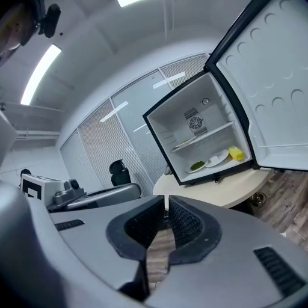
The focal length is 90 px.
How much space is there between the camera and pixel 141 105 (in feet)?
4.99

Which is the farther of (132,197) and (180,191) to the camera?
(180,191)

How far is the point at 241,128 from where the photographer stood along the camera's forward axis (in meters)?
0.25

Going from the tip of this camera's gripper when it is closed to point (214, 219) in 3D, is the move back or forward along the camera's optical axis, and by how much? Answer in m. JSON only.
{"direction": "back", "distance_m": 0.058}

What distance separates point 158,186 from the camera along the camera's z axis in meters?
0.74

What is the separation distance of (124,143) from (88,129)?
101.8 centimetres

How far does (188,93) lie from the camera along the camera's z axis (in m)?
0.37

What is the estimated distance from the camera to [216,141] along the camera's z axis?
0.49m

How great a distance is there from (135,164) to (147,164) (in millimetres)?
234

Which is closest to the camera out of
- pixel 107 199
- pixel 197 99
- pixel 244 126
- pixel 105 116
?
pixel 107 199

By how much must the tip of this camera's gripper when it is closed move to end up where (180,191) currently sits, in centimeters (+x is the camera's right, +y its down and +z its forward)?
(13.8, 17.0, 37.7)

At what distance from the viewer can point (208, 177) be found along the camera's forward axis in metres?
0.40

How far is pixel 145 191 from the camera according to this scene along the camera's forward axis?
5.630 feet

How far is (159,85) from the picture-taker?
1.41m

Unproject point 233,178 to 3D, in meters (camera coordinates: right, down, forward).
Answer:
(0.349, 0.113, 0.309)

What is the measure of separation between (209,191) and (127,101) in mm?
1852

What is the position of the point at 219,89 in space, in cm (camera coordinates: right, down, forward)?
(25.6, -26.2, 26.2)

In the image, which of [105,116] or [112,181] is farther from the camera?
[105,116]

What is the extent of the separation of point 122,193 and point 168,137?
19.45 inches

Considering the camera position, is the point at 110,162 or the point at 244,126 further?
the point at 110,162

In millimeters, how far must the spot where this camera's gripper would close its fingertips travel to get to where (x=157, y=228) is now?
40

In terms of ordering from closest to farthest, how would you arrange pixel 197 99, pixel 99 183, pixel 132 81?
pixel 197 99 < pixel 132 81 < pixel 99 183

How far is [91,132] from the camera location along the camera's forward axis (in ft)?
6.03

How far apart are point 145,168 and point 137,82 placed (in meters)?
1.64

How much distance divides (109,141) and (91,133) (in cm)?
57.2

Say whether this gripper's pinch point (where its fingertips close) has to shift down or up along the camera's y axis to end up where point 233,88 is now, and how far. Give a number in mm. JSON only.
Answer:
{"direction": "up", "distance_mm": 268}

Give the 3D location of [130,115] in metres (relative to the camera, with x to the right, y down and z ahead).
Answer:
(-0.448, -0.708, 1.591)
